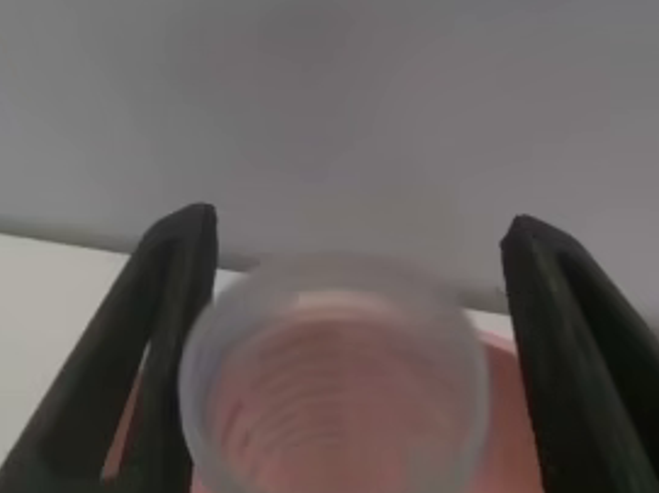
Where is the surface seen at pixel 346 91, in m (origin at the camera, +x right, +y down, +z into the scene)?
(0.004, -0.041, 0.209)

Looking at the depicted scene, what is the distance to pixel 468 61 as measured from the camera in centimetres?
19.6

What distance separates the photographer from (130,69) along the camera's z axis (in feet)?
0.71

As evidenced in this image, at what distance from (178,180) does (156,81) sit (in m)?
0.04

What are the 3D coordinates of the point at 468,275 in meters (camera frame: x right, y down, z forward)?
(0.044, 0.009, 0.254)

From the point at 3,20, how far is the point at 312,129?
89 millimetres

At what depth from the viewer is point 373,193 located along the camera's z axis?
0.23 metres

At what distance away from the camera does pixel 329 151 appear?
22.6cm

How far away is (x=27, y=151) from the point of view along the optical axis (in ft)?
0.81

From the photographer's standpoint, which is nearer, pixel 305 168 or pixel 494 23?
pixel 494 23

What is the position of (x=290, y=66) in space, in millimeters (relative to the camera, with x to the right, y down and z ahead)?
(-10, -47, 207)

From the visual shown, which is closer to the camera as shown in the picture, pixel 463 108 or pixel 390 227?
pixel 463 108

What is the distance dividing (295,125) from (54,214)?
0.10 m

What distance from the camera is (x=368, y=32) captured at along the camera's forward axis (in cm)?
19.5

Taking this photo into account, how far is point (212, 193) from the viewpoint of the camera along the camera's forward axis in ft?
0.81

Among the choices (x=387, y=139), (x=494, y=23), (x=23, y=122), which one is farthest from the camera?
(x=23, y=122)

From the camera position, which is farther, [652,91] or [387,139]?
[387,139]

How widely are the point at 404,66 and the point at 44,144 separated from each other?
118mm

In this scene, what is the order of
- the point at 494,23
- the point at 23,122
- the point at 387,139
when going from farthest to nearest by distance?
the point at 23,122 > the point at 387,139 > the point at 494,23

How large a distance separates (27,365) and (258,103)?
0.363ft

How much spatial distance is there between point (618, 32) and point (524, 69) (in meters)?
0.02

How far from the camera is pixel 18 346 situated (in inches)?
9.76

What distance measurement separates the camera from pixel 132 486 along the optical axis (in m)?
0.08
